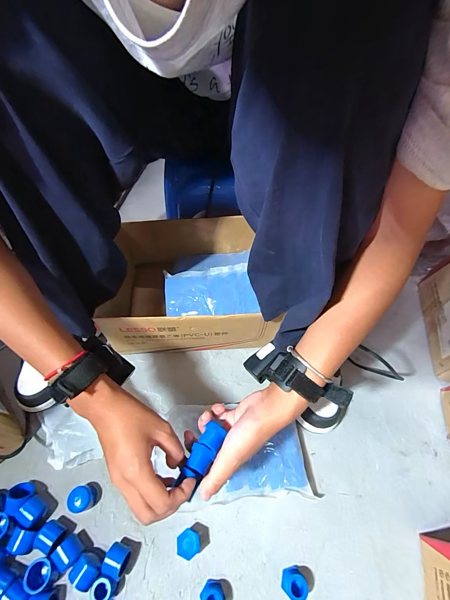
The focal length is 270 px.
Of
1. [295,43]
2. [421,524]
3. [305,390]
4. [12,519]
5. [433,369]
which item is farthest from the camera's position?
[433,369]

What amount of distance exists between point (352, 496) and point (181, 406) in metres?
0.283

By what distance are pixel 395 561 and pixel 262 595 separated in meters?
0.180

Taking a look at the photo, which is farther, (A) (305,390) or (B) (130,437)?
(A) (305,390)

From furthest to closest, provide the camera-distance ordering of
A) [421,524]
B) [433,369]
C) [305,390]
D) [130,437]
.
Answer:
[433,369] → [421,524] → [305,390] → [130,437]

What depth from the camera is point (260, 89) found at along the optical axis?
0.185 metres

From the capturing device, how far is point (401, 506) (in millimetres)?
385

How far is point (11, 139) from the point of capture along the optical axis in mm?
218

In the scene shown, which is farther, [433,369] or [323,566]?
[433,369]

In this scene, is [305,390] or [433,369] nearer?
[305,390]

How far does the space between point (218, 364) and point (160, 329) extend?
0.135m

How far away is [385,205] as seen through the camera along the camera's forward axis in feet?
0.826

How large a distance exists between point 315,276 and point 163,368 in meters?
0.315

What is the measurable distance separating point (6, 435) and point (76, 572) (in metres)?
0.200

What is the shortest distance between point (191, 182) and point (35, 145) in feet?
1.040

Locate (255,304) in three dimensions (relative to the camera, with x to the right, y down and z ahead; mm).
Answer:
(52, 9, 469)

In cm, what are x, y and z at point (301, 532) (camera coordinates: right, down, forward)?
(10.5, 32.1, 36.5)

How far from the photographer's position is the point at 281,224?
0.261 meters

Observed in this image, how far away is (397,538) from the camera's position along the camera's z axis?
36.3 cm

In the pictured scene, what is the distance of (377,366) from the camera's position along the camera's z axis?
1.656 ft

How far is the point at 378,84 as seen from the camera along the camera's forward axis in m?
0.159

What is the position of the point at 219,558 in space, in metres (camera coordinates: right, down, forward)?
(-0.008, 0.341, 0.344)

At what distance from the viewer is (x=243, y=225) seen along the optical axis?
1.719ft
